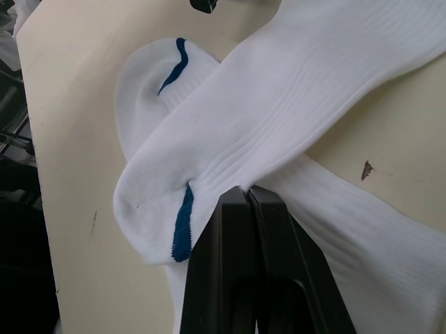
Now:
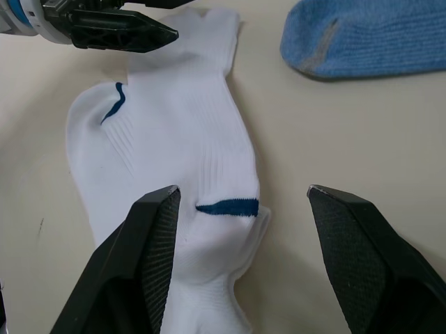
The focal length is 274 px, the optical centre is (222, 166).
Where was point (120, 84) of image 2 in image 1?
[182, 40]
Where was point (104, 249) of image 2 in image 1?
on the gripper
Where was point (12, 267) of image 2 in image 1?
[67, 265]
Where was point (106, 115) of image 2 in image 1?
[165, 83]
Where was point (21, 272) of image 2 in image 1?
[77, 273]
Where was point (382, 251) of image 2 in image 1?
on the gripper
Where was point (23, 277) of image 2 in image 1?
[79, 280]
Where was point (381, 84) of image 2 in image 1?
out of view
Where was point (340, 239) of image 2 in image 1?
on the gripper
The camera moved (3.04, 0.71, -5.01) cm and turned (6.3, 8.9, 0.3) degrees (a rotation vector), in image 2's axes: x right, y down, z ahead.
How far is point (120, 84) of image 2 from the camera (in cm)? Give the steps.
In image 1: (182, 40)
Lens distortion: small
Without the rotation = (182, 40) rotated by (-6.3, -8.9, -0.3) degrees = (139, 72)
Parallax in x = 139 - 120 = 19 px
Pixels from centre = 139 - 222 = -83 px
Depth = (focal length * move right - pixels from centre * move ahead) / parallax = (274 * 3.04 - (-83) * (-5.01)) / 19 = (832.96 - 415.83) / 19 = 417.13 / 19 = 22.0 cm
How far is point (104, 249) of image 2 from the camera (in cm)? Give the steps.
In image 1: it moves with the camera, so can't triangulate
Depth: about 6.5 cm
